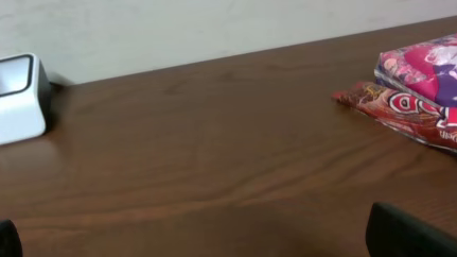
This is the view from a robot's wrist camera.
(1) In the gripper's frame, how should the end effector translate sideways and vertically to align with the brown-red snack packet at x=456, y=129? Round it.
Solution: The in-plane displacement from the gripper axis to the brown-red snack packet at x=456, y=129 amounts to 24 cm right and 6 cm down.
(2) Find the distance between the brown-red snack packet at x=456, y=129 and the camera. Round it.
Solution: The camera is 30 cm from the brown-red snack packet.
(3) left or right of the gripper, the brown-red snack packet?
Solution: It's right for the brown-red snack packet.
